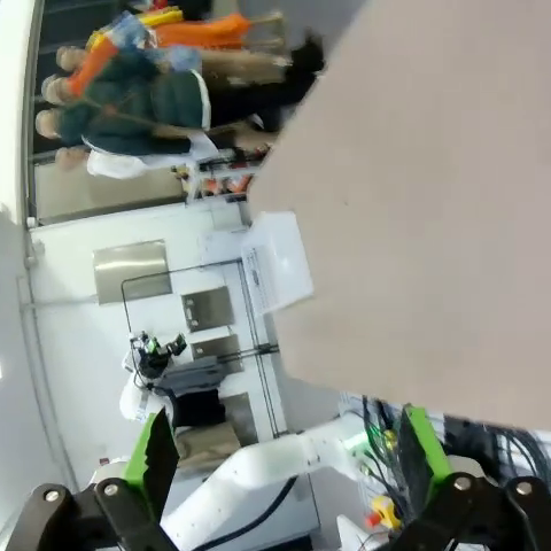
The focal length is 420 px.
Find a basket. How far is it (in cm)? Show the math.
Location: (279, 261)
Opposite edges: (263, 213), (286, 306)
Apparent span = sqrt((286 - 263)^2 + (306 - 213)^2) = 96 px
Actual span: about 24.4 cm
Distance from the camera = focal length * actual span / apparent span = 420 * 24.4 / 96 = 106.8 cm
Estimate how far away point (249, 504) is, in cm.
378.1
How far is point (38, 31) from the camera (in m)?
3.628
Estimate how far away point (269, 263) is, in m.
1.113
